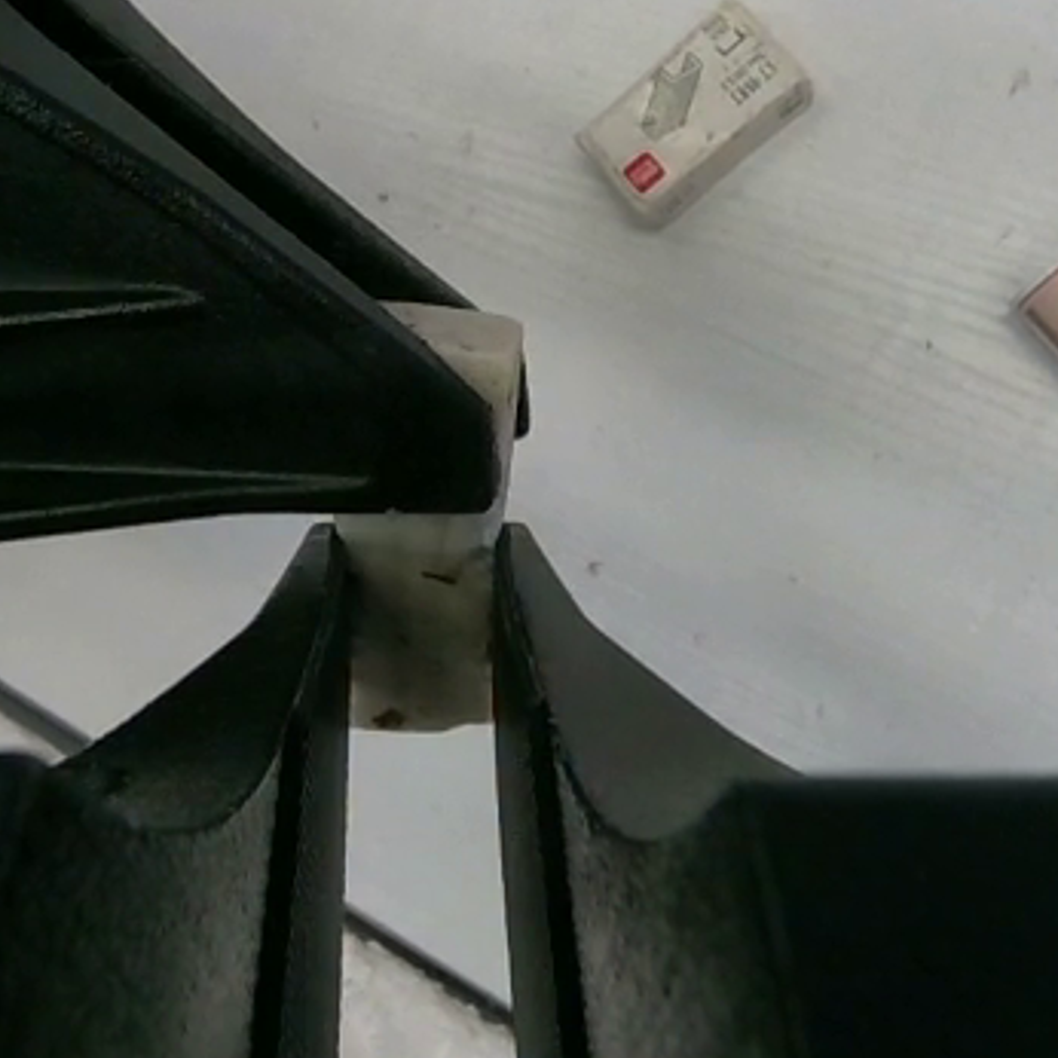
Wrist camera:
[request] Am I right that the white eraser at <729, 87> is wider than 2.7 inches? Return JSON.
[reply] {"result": false}
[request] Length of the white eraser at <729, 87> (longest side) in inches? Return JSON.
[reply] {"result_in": 2.1}
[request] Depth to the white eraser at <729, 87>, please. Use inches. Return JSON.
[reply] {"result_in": 11.9}
